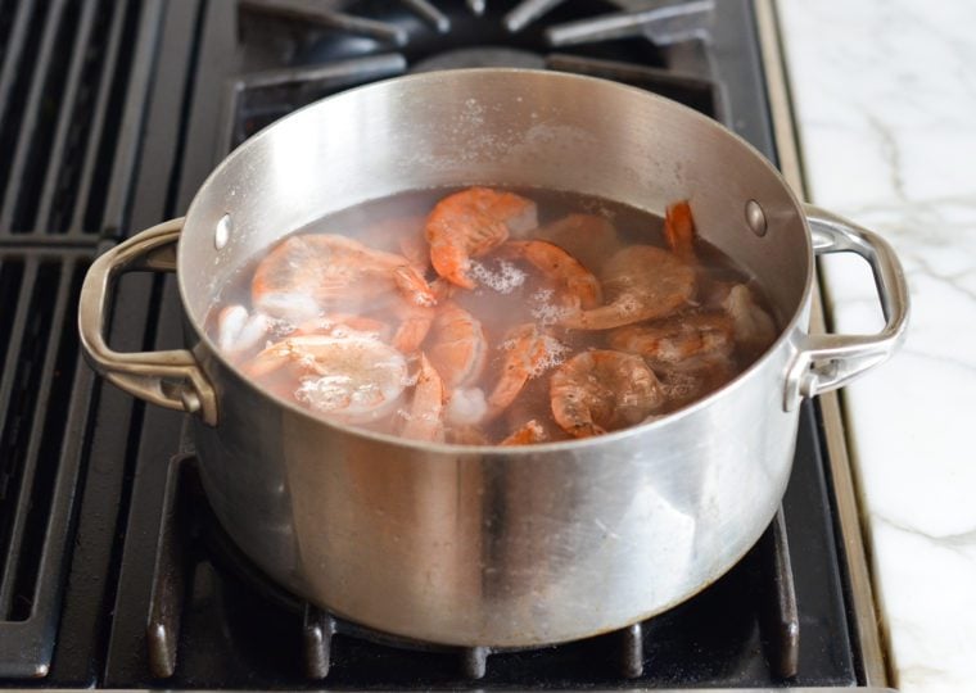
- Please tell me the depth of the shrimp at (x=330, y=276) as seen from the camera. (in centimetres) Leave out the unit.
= 97.7
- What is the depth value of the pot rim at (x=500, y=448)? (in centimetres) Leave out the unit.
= 76.3
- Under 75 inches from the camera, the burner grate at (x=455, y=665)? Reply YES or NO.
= YES
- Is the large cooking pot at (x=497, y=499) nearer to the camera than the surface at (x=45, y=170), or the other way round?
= large cooking pot at (x=497, y=499)
